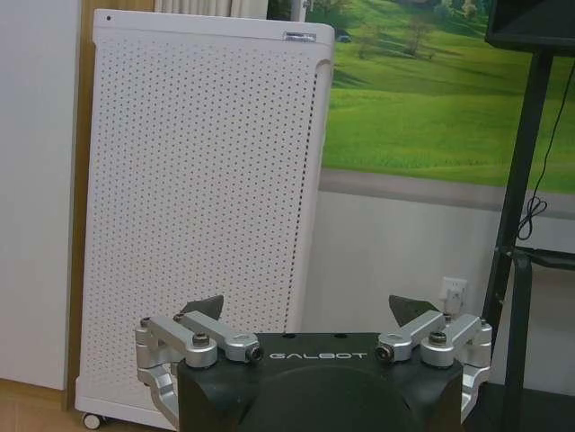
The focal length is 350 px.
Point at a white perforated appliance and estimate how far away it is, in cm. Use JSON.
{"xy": [201, 207], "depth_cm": 82.4}
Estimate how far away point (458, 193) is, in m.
1.23
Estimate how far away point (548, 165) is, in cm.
118.2
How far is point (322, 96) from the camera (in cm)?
77.0
